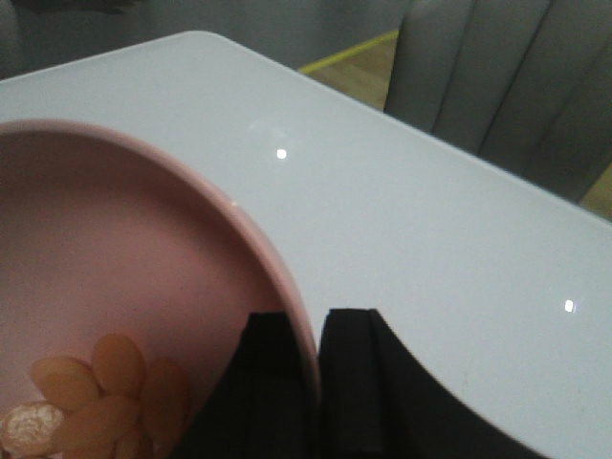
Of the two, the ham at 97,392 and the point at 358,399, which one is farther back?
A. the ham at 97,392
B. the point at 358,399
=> A
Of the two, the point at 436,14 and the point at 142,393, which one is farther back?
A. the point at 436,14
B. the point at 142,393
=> A
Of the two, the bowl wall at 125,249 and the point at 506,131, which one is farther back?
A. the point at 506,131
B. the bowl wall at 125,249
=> A
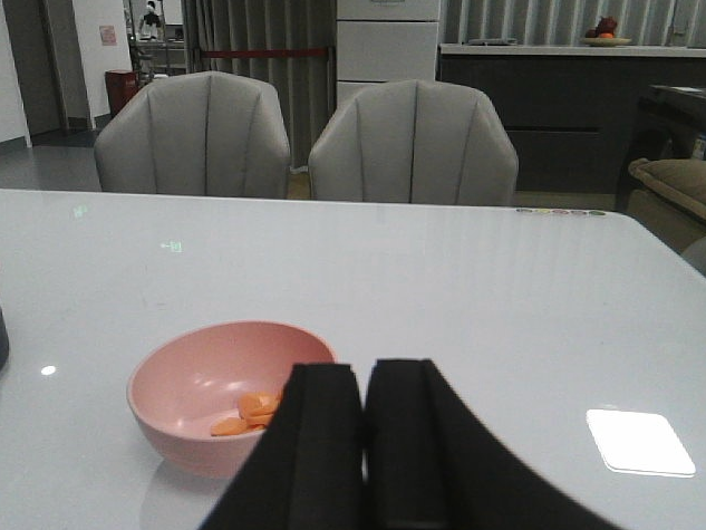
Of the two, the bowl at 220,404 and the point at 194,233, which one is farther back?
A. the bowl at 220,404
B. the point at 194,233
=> B
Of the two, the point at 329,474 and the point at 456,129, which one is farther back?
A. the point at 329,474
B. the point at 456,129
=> B
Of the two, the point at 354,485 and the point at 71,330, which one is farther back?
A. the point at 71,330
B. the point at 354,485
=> A
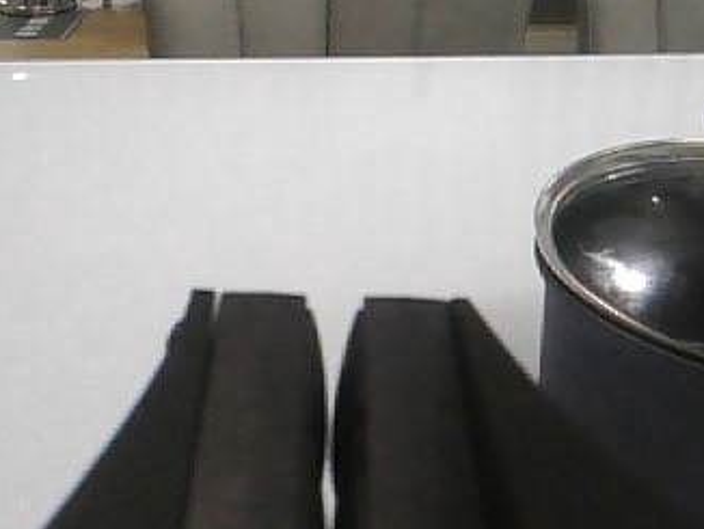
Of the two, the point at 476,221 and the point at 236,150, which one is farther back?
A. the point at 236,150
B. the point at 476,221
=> A
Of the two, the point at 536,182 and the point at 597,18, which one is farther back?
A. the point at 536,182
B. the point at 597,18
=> B
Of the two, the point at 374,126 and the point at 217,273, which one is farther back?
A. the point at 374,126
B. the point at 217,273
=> A
